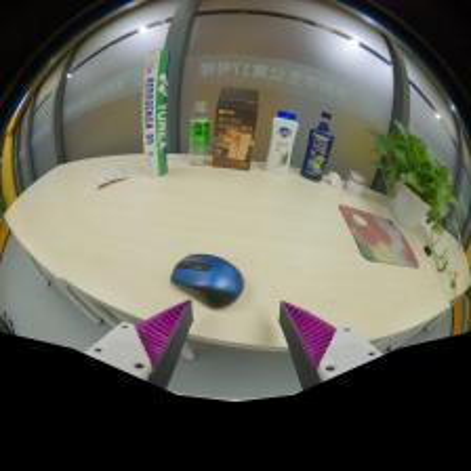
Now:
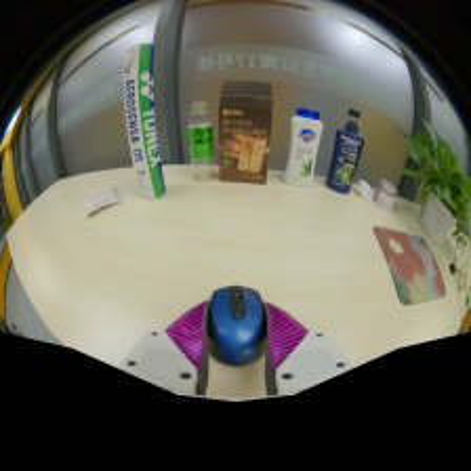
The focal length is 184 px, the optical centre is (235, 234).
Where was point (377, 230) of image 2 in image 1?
[342, 207]
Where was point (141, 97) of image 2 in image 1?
[158, 93]
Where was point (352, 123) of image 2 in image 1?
[323, 123]
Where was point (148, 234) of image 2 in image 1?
[154, 198]
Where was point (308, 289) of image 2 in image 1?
[277, 235]
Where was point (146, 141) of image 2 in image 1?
[157, 129]
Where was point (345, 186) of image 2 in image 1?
[317, 175]
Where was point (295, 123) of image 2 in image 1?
[275, 122]
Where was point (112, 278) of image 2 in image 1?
[124, 226]
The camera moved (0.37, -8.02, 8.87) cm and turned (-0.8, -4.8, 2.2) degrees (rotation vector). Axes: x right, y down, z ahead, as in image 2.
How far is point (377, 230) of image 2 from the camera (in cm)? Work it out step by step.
Match in image 1: (342, 207)
Lens distortion: too large to triangulate
Depth by eye ≈ 32.1 cm
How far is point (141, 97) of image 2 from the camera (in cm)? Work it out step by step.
Match in image 1: (158, 93)
Lens distortion: too large to triangulate
Depth by eye ≈ 23.9 cm
